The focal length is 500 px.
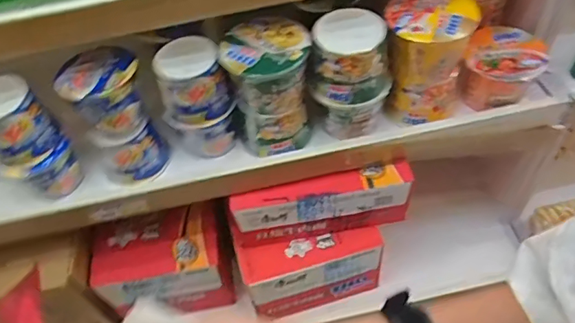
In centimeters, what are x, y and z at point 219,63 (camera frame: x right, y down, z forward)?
(-11.0, -16.0, 81.6)

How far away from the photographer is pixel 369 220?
101.4cm

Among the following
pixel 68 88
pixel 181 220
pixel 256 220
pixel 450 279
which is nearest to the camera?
pixel 68 88

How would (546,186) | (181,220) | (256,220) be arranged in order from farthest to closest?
(546,186), (181,220), (256,220)

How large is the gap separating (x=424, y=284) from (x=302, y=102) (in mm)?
617

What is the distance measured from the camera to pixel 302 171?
3.054ft

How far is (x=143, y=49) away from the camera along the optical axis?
918 mm

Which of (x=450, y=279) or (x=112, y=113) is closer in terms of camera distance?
(x=112, y=113)

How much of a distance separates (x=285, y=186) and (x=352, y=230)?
0.19 meters

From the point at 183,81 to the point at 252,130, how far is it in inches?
6.81

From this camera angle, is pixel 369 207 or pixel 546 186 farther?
pixel 546 186

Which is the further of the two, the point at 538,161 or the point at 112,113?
the point at 538,161

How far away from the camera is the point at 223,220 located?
3.692 feet

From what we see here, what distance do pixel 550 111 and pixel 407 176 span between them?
0.956 feet

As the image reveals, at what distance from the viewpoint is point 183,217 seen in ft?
3.49

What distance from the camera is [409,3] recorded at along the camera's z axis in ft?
2.82

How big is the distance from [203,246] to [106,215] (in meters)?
0.23

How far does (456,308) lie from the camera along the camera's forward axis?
1.09 meters

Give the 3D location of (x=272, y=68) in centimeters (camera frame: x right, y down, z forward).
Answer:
(-2.5, -14.9, 79.8)

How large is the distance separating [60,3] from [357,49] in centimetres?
46.6

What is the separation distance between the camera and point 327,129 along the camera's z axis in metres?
0.96

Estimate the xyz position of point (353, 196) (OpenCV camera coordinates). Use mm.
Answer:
(123, 66, 940)

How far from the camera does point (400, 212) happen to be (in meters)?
1.00
